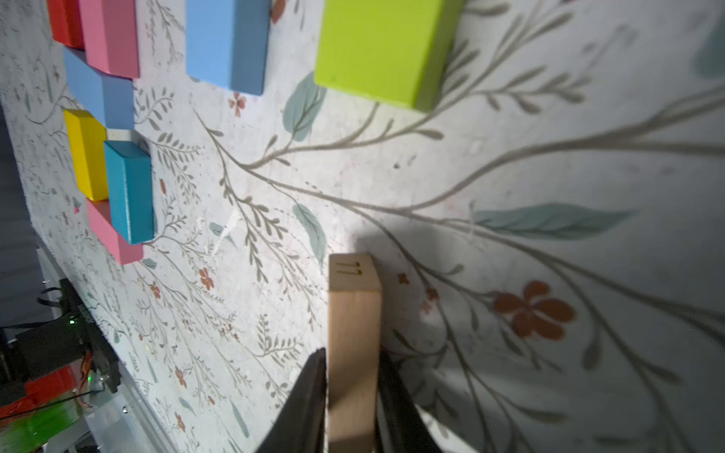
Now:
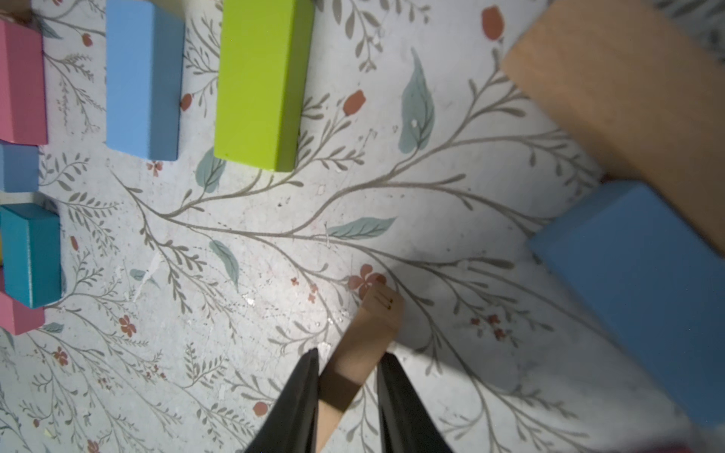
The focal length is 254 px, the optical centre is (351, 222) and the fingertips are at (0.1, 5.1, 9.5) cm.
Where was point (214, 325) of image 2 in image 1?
[291, 304]
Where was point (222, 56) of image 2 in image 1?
out of view
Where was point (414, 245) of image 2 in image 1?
[666, 270]
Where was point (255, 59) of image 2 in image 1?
out of view
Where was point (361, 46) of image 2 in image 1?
out of view
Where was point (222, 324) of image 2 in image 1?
[300, 304]
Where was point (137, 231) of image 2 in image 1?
[217, 181]
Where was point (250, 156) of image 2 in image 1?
[373, 82]
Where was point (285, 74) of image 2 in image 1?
out of view
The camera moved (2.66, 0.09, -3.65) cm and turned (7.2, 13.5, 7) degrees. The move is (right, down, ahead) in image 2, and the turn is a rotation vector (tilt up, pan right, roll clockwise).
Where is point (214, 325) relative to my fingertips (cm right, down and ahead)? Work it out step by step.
Same point in image 1: (291, 304)
Lens distortion: small
Without the rotation = (291, 304) rotated by (-7.2, -13.5, -7) degrees = (232, 362)
Disparity in y = 362 - 325 = 37 px
Pixels from centre = 362 - 222 = 140 px
Depth = (focal length * move down - pixels from centre * move ahead) / disparity = (254 * 0.09 - 140 * (-3.65)) / 37 = (22.86 - (-511)) / 37 = 533.86 / 37 = 14.4 cm
Right of the camera ≈ -7.8 cm
Down from the camera ≈ 5.5 cm
Offset = (right, down, depth) - fingertips = (-7.8, 5.5, 14.4) - (0.1, 5.1, 9.5) = (-7.9, 0.4, 4.9) cm
Between the fingers? no
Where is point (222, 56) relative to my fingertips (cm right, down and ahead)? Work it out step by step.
Same point in image 1: out of view, so can't triangulate
Depth by eye ≈ 9.7 cm
Right of the camera ≈ -4.9 cm
Down from the camera ≈ -5.9 cm
Offset = (right, down, depth) - fingertips = (-4.9, -5.9, 9.7) - (0.1, 5.1, 9.5) = (-5.0, -11.0, 0.2) cm
Between the fingers? no
